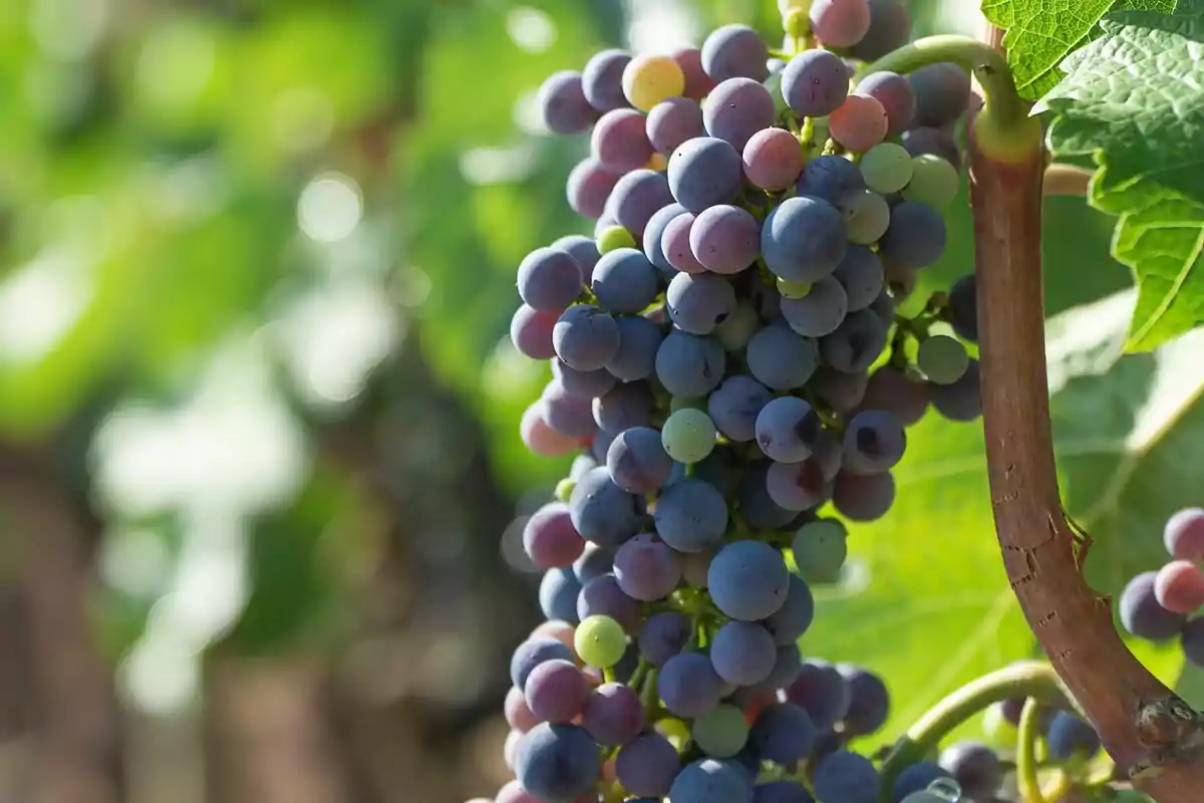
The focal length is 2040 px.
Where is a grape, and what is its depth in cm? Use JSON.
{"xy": [803, 240], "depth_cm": 31.3}
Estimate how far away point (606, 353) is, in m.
0.33
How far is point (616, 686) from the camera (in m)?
0.34
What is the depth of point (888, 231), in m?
0.33
